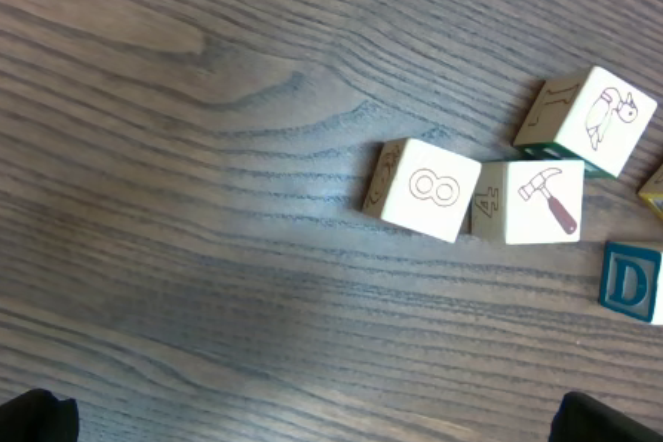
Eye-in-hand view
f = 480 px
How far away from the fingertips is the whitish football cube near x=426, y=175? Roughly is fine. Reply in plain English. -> Right now, the whitish football cube near x=426, y=175 is 11cm from the gripper tips.
